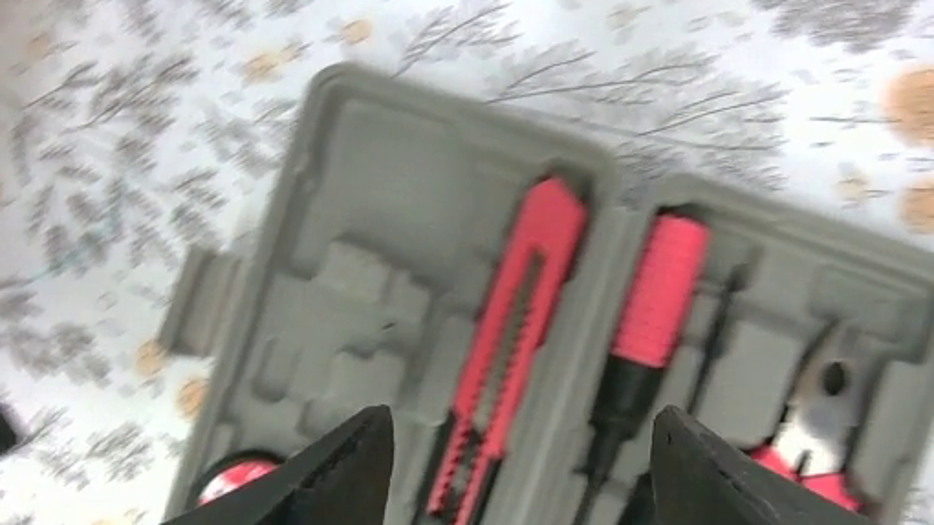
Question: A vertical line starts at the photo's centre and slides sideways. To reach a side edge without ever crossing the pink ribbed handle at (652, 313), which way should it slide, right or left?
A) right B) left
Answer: B

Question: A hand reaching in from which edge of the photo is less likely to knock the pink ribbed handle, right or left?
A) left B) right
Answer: A

